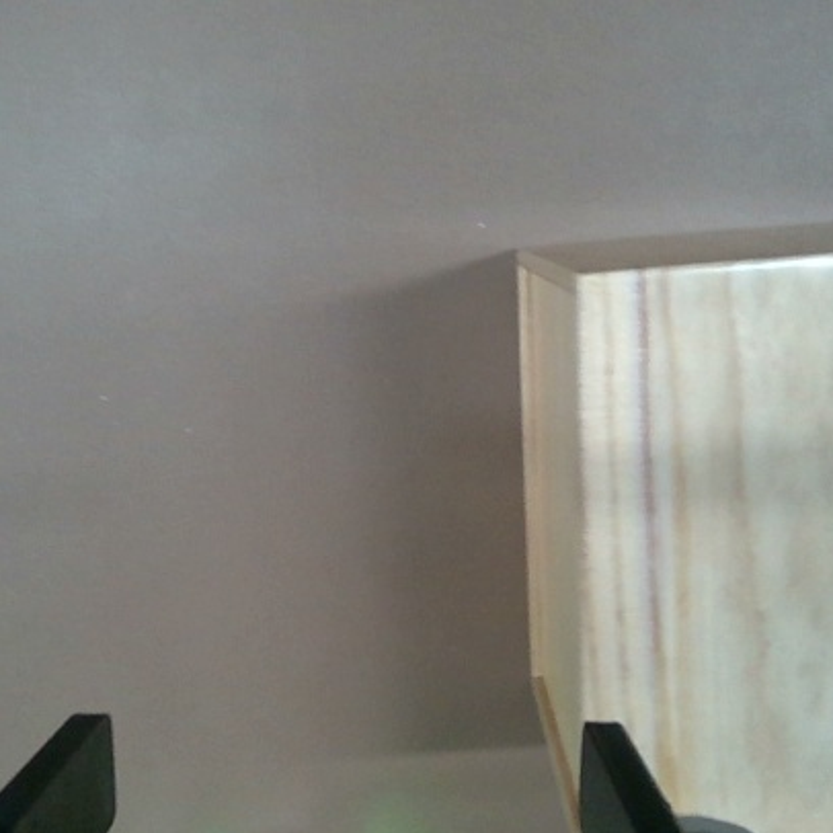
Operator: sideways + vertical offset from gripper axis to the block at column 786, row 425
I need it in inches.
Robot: Right 7.6 in, up 2.5 in.
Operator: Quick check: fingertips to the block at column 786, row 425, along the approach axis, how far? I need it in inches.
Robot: ~8.4 in.
